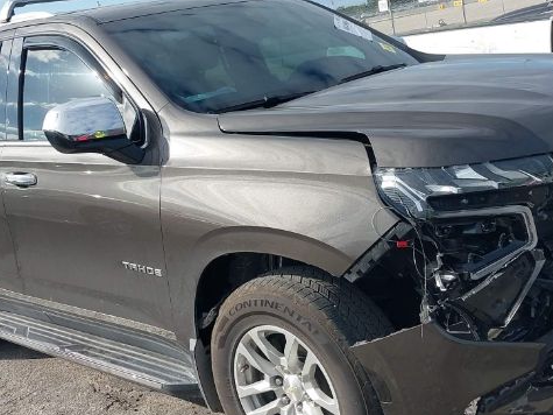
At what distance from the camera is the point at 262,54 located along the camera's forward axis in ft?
13.7

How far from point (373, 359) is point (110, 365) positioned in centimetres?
160

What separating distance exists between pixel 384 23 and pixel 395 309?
31.2 metres

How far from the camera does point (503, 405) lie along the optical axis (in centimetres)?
276

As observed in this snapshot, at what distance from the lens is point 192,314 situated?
3.60m

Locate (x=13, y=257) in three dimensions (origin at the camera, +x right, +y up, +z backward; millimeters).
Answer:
(-1391, -262, -4545)

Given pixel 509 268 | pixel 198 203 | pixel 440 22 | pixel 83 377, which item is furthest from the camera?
pixel 440 22

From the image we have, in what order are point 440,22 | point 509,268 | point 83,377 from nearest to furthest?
point 509,268, point 83,377, point 440,22

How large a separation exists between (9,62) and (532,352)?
3059 millimetres

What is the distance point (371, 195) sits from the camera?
2881 millimetres

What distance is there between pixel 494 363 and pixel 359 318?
0.48m

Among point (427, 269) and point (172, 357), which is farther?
point (172, 357)

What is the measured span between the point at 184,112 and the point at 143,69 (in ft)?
1.18

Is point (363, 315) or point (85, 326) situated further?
point (85, 326)

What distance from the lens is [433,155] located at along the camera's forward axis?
281 centimetres

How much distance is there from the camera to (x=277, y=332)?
3263 millimetres

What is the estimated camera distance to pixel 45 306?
14.8ft

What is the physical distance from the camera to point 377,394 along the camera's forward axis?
9.66 feet

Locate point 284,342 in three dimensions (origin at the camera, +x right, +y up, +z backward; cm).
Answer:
(3, -51, -330)

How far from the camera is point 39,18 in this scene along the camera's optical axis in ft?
14.5

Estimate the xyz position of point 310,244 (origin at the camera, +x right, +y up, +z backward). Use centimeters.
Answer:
(12, -13, -303)

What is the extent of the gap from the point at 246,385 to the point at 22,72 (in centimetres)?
206

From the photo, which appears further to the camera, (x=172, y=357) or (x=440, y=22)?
(x=440, y=22)
